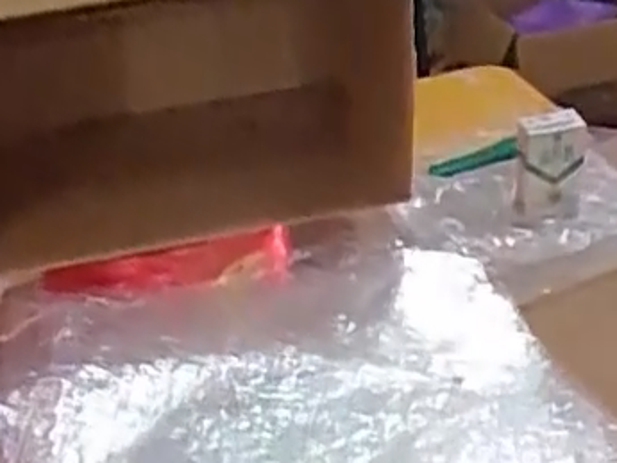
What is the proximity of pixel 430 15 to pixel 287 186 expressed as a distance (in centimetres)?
187.6

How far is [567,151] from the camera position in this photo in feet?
3.569

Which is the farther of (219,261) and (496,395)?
(219,261)

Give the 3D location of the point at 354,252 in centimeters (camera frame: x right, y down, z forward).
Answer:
(4.4, 2.0, 99.9)

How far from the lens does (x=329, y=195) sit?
96.9 centimetres

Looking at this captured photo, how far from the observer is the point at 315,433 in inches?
33.93

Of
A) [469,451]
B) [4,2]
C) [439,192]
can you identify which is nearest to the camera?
[469,451]

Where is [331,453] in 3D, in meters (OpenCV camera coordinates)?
(0.019, 0.176, 0.839)

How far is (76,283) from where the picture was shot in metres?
0.972

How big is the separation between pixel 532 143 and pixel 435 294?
0.768ft

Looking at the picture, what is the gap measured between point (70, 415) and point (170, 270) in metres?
0.154

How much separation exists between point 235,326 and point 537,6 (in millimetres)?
1642

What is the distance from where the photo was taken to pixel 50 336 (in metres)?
0.953

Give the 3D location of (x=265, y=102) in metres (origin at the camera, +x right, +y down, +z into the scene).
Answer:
(-0.045, -0.135, 1.107)

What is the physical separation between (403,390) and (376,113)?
0.950 ft

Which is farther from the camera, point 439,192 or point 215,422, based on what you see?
point 439,192

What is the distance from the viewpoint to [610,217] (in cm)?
111.0

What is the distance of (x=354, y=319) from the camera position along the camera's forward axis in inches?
37.00

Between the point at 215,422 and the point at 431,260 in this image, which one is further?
the point at 431,260

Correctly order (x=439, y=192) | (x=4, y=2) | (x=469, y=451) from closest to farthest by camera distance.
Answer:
(x=469, y=451) < (x=4, y=2) < (x=439, y=192)

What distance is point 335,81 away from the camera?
1.103 meters

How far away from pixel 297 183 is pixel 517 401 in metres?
0.280

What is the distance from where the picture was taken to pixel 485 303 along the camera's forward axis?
0.973 m
